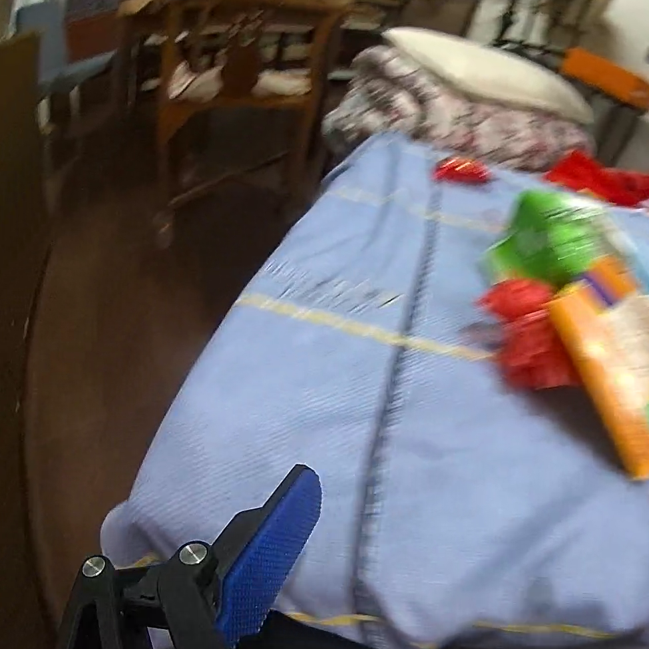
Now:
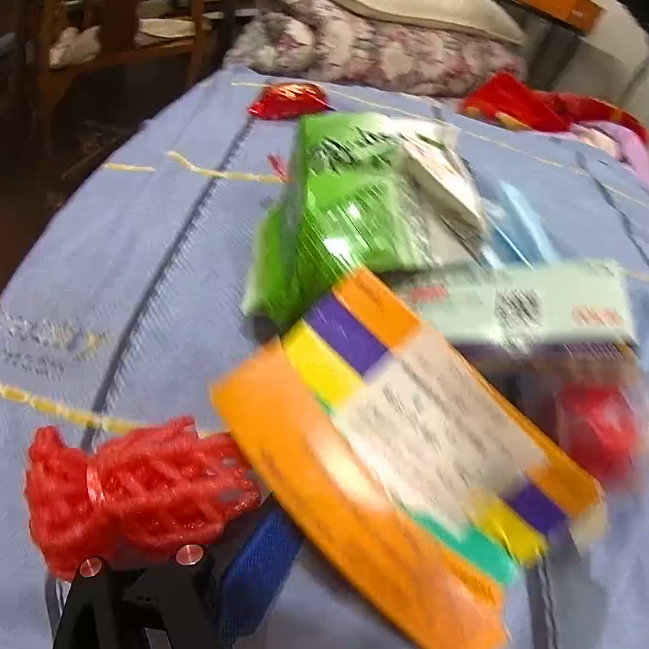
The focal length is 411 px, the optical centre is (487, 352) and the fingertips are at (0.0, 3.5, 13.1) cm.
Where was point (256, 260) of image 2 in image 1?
[499, 271]
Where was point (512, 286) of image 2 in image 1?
out of view
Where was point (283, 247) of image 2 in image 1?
[527, 263]
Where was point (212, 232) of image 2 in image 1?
[450, 251]
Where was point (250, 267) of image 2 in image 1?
[494, 275]
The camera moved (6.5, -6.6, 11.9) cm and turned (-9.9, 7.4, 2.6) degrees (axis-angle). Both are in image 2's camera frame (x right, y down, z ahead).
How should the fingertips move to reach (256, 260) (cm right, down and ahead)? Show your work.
Same point in image 1: (499, 271)
Lens distortion: too large to triangulate
Depth ≈ 15.1 cm
Right of the camera ≈ -9.8 cm
Down from the camera ≈ -3.9 cm
From the fingertips = (right, down, depth) − fingertips = (-9.8, -3.9, 15.1) − (0.0, 3.5, 13.1) = (-9.8, -7.4, 2.0) cm
Between the fingers? no
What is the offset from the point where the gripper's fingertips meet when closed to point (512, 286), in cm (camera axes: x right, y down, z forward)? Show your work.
Same point in image 1: out of view, so can't triangulate
Depth ≈ 14.1 cm
Right of the camera = (x − centre x) × depth ÷ focal length = (512 − 487) × 14.1 ÷ 411 = 0.9 cm
Down from the camera = (y − centre y) × depth ÷ focal length = (286 − 352) × 14.1 ÷ 411 = -2.3 cm
From the fingertips = (right, down, depth) − fingertips = (0.9, -2.3, 14.1) − (0.0, 3.5, 13.1) = (0.9, -5.8, 1.0) cm
Between the fingers? no
